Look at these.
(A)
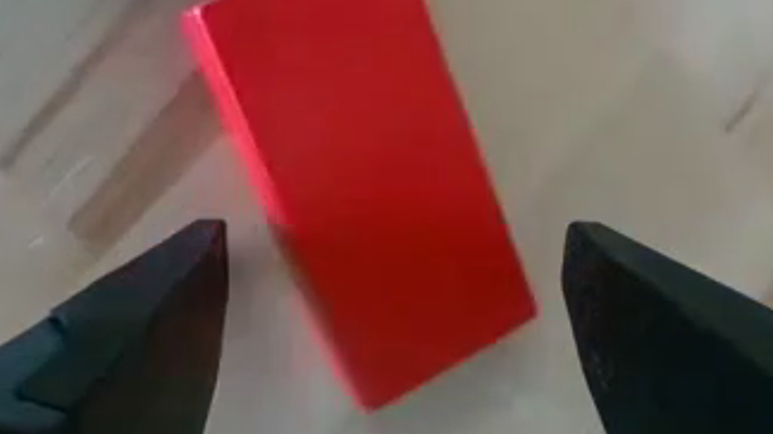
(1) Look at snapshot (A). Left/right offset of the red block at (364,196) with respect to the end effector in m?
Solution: Left by 0.007 meters.
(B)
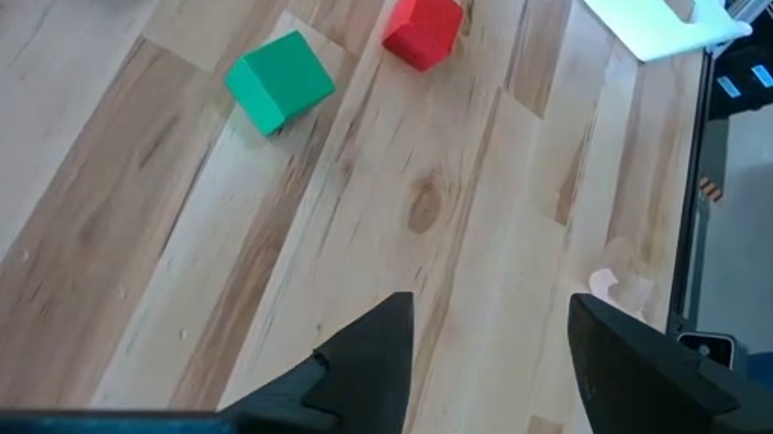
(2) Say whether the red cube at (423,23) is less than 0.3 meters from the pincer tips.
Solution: Yep.
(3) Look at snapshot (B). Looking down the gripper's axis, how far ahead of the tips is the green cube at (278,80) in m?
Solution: 0.120 meters.
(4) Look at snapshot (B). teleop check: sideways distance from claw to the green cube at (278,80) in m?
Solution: Left by 0.085 meters.
